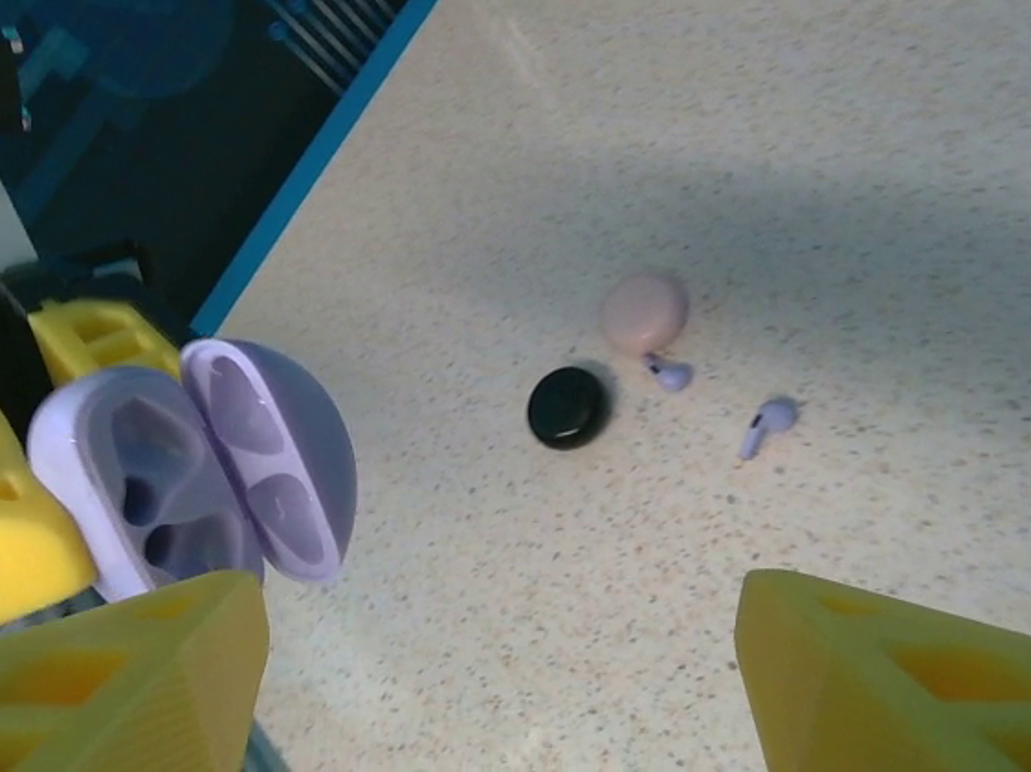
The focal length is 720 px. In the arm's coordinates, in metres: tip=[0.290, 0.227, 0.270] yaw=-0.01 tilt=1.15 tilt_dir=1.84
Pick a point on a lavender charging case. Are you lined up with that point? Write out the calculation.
Lavender charging case: at (193, 479)
Where the gripper would land if lowered vertically: (861, 755)
Error right in the image ≈ -0.050 m
Error up in the image ≈ 0.024 m
Image right, in the arm's axes = (cos(yaw), sin(yaw)) = (cos(-0.01), sin(-0.01)) = (1.000, -0.010)
Image up, in the arm's axes = (-sin(yaw), cos(yaw)) = (0.010, 1.000)
Move = error right × image right + error up × image up = -0.050 × (1.000, -0.010) + 0.024 × (0.010, 1.000) = (-0.050, 0.025) m
Target = tip + move = (0.290, 0.227) + (-0.050, 0.025) = (0.240, 0.252) m
Length of the move = √((-0.050)² + 0.025²) = 0.056 m
Lined up (within 0.02 m)? 0.056 ≥ 0.02, so no
